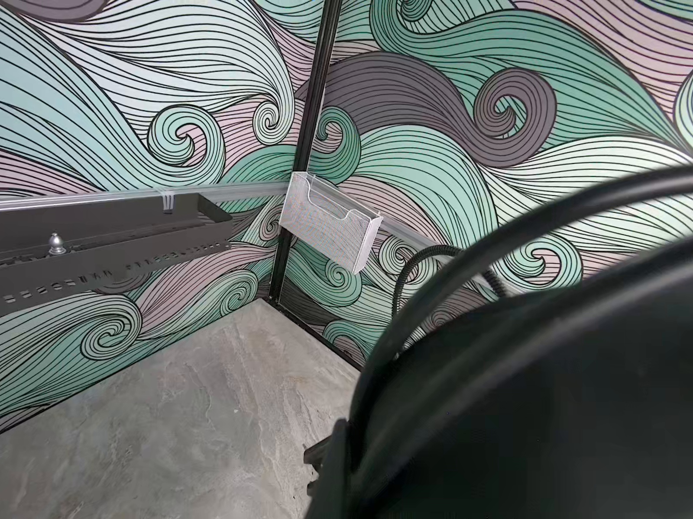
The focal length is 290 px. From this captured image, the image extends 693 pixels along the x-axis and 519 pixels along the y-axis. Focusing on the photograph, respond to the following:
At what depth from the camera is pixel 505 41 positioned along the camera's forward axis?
56.4 cm

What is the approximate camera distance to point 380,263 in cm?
82.8

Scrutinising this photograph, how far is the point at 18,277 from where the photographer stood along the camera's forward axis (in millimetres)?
341

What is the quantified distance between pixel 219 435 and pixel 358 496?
2.235 ft

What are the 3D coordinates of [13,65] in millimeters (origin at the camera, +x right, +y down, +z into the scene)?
(-411, -225, 377)

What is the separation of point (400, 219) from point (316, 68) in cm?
42.2

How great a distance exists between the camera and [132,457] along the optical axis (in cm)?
54.2

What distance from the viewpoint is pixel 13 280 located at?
0.337 metres

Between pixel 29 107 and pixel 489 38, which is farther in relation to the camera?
pixel 489 38

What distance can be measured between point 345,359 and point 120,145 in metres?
0.779

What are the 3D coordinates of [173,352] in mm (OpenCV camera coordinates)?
(-438, 222, 746)

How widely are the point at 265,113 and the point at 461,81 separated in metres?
0.448

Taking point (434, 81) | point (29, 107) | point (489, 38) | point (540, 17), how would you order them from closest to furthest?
point (29, 107) → point (540, 17) → point (489, 38) → point (434, 81)

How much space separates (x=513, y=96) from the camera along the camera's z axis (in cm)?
57.9

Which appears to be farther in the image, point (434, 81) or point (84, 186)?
point (434, 81)

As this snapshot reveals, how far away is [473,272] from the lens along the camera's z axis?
6.7cm

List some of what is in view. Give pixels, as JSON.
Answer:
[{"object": "black wire shelf", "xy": [79, 243]}, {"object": "black headphones", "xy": [575, 381]}, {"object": "clear plastic holder", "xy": [331, 219]}]

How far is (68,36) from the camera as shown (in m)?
0.404
